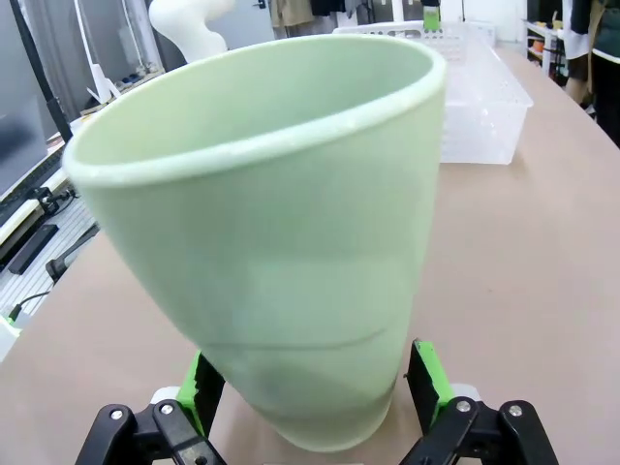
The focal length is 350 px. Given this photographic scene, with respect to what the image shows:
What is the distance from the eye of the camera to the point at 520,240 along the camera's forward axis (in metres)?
0.229

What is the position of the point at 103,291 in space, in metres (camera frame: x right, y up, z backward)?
(-0.178, -0.039, -0.261)

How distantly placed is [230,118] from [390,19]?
12.932ft

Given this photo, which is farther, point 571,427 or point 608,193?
point 608,193

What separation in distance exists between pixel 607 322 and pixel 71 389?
1.184 feet

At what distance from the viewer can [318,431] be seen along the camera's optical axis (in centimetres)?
12.2

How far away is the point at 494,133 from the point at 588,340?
19.9 centimetres

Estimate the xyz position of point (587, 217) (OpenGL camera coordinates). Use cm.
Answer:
(23.2, 2.3, -23.2)

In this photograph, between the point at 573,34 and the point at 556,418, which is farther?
the point at 573,34

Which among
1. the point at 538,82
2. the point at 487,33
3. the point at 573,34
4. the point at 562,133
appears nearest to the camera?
the point at 562,133

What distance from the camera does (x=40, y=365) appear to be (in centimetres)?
20.7

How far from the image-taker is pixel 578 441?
119 mm

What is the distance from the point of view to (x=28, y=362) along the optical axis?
210 mm

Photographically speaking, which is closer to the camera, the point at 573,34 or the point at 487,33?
the point at 573,34

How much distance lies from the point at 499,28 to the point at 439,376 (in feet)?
13.514

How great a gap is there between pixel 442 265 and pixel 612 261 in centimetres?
14.2

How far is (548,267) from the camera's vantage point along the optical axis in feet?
0.674

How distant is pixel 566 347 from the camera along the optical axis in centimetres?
16.1

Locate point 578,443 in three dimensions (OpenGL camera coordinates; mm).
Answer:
(134, -99, -119)

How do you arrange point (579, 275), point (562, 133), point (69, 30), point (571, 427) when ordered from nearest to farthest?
point (571, 427)
point (579, 275)
point (562, 133)
point (69, 30)

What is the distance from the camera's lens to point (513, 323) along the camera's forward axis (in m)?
0.182

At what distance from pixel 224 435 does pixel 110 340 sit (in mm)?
120

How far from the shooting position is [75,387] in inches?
7.52
